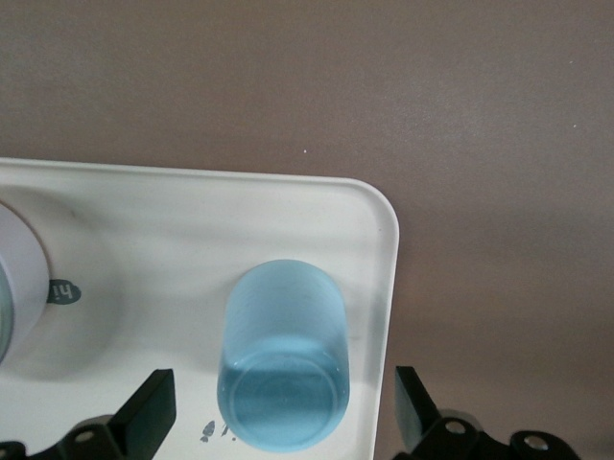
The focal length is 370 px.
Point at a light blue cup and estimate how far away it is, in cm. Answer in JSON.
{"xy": [284, 373], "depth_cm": 14.3}
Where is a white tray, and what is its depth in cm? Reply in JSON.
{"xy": [154, 243], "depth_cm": 21.9}
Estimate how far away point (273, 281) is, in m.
0.206
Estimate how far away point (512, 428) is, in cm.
26.8
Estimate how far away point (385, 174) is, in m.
0.222
